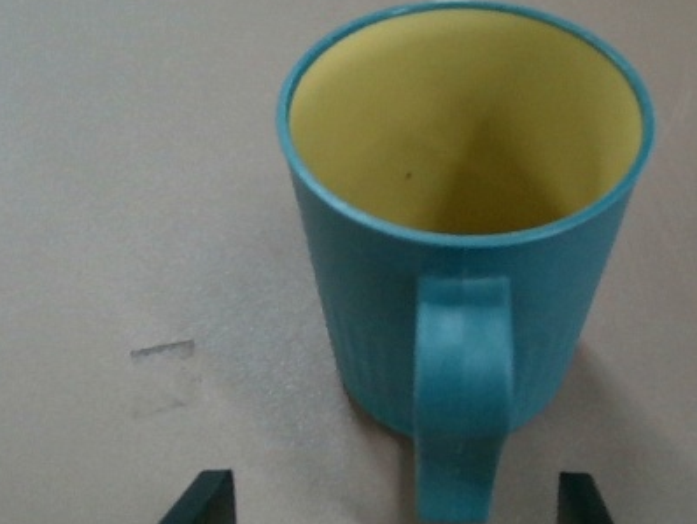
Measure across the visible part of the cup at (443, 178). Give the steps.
Real size ≈ 11.5 cm
Endpoints: (359, 403), (509, 3)
Size in the image = √((509 − 359)² + (403 − 3)²) = 427 px
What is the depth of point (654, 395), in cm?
21.3
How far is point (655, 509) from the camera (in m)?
0.190
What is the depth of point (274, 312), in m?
0.230
